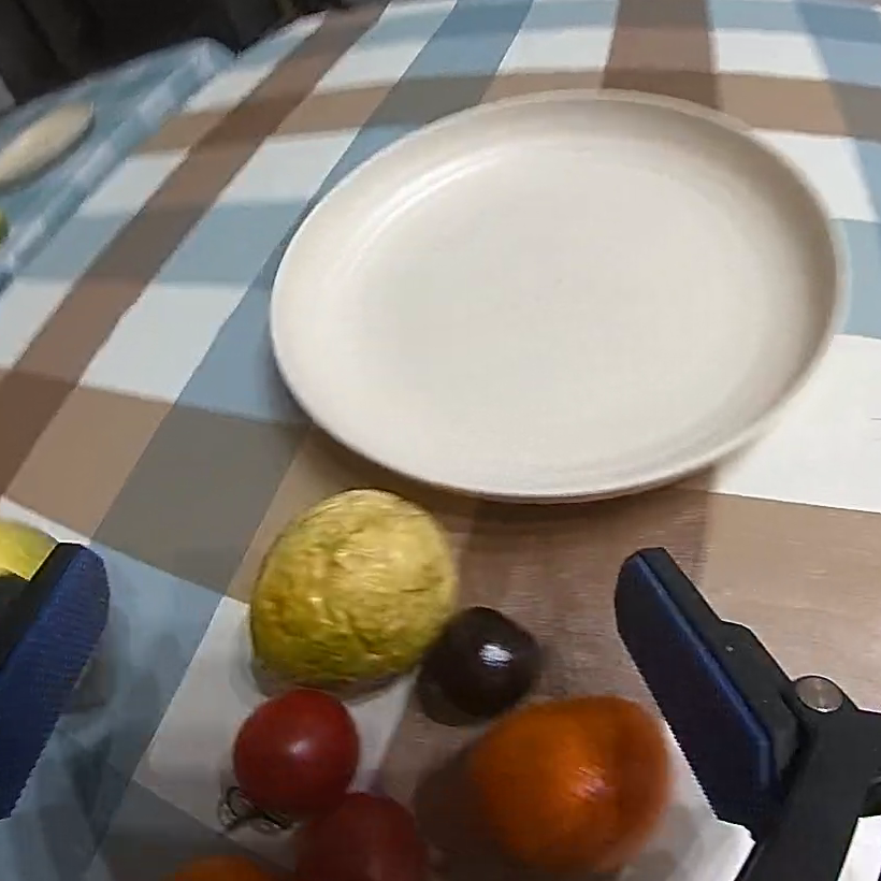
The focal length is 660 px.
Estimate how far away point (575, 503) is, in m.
0.176
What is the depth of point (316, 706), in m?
0.140
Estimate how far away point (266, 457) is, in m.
0.225
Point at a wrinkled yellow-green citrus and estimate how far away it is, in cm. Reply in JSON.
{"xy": [357, 582], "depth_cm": 13.7}
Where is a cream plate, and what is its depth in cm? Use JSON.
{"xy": [63, 127], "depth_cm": 84.9}
